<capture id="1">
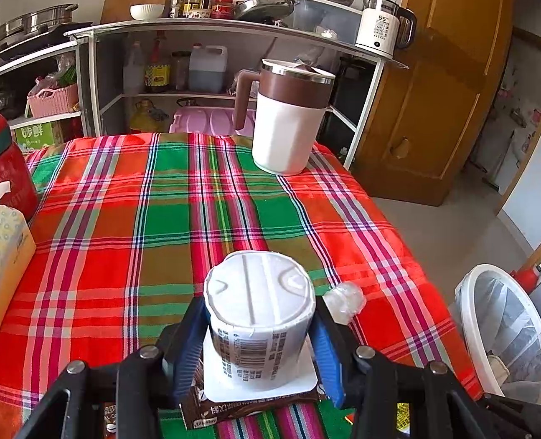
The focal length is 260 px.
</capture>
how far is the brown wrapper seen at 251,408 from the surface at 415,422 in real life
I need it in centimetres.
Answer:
roughly 10.0 cm
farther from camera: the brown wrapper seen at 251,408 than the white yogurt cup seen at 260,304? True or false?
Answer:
true
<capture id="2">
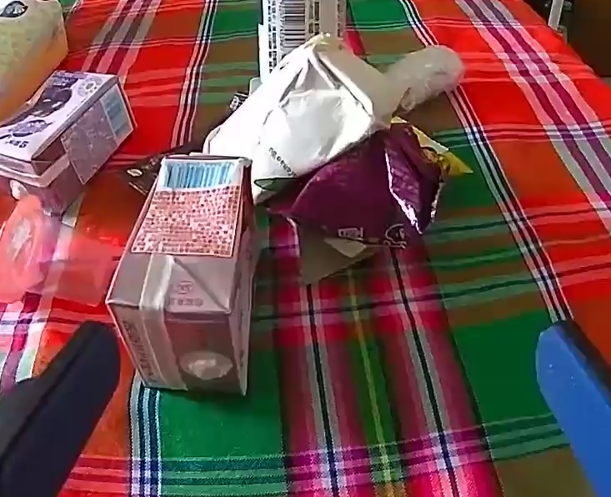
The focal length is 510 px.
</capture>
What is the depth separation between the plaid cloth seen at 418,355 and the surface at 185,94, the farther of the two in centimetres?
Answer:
roughly 11.5 cm
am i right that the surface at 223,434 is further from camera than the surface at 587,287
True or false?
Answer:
false
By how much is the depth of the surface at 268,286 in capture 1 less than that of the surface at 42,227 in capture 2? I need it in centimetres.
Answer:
10.0 cm
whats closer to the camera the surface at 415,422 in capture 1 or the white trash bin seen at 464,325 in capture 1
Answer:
the surface at 415,422 in capture 1
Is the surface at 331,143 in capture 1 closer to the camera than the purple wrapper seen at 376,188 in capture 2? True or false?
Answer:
false
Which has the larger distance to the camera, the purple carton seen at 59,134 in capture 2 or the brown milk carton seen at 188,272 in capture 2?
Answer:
the purple carton
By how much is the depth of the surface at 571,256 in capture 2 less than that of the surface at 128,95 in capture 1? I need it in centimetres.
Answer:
69.4 cm
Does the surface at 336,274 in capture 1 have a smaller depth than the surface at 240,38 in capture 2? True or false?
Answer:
true
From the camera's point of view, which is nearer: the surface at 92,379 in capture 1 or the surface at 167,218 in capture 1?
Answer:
the surface at 92,379 in capture 1
